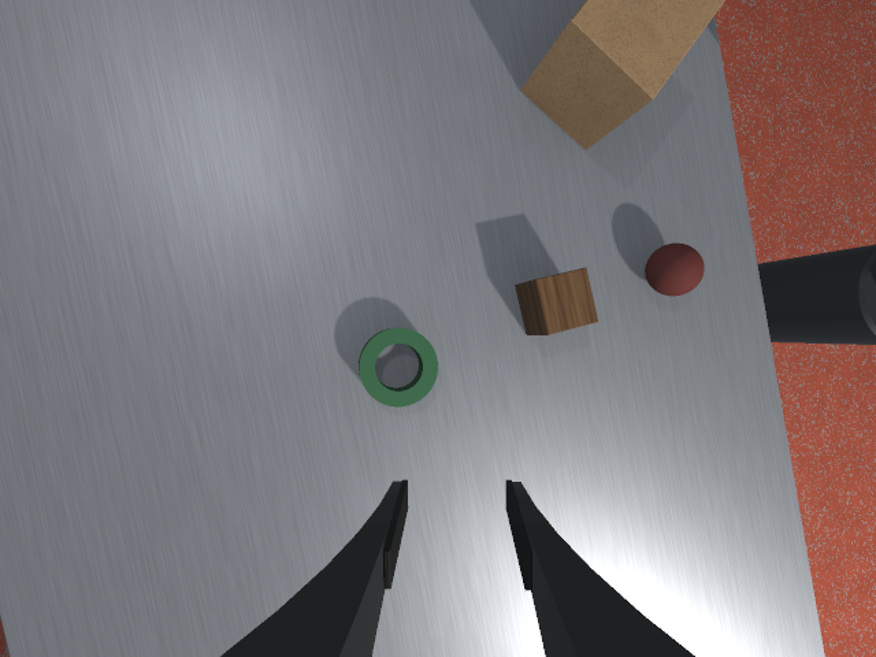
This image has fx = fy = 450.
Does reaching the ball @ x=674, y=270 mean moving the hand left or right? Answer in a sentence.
Compared with the jaws, the ball @ x=674, y=270 is off to the right.

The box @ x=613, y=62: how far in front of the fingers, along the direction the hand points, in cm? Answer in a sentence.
In the pointing direction, the distance still to close between the jaws and the box @ x=613, y=62 is 16.8 cm.

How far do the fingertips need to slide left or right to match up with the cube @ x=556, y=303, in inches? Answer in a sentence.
Seen from the wrist camera, the cube @ x=556, y=303 is offset from the fingertips by 2.7 in right.

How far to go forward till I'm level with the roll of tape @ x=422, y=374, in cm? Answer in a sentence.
The roll of tape @ x=422, y=374 lies ahead of the gripper tips, along the gripper axis, by 18.4 cm.

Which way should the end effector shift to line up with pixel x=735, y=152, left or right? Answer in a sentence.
Pixel x=735, y=152 lies to the gripper's right.

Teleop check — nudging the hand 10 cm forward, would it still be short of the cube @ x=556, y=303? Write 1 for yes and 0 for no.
1

